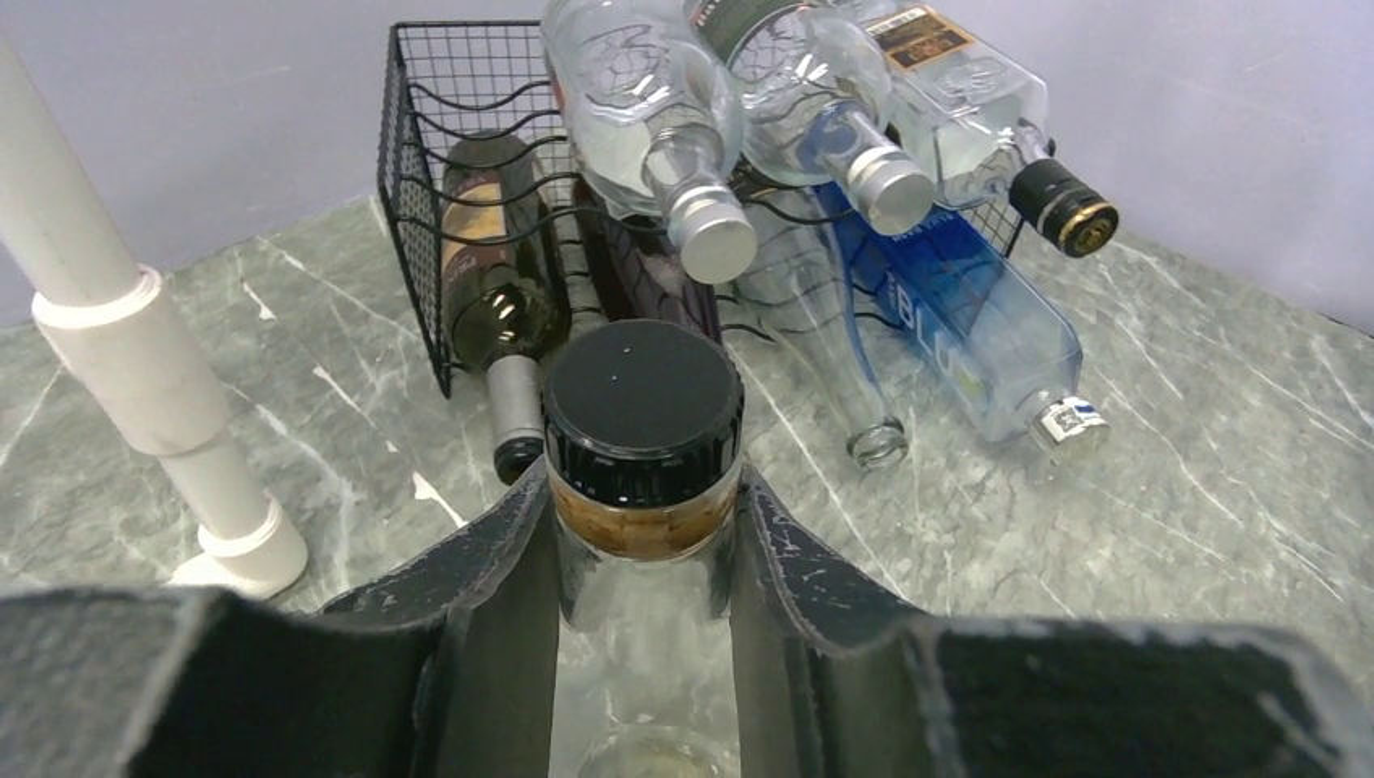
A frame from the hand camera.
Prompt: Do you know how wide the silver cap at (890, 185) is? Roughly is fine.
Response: Approximately 0.04 m

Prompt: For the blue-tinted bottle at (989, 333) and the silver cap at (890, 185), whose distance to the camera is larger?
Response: The blue-tinted bottle

